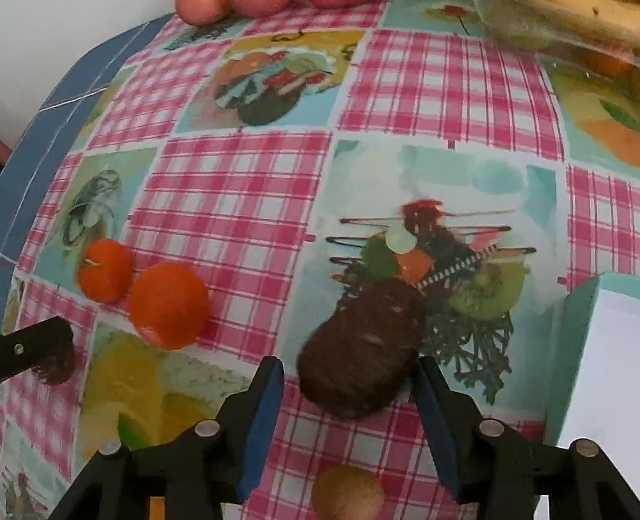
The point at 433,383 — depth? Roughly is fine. approx. 4 inches
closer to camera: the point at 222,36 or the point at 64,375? the point at 64,375
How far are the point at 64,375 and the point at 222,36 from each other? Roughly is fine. approx. 12 inches
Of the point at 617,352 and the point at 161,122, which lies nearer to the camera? the point at 617,352
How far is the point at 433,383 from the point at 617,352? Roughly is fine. approx. 4 inches
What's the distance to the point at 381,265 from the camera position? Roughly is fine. approx. 6 inches
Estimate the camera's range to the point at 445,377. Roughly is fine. approx. 5 inches
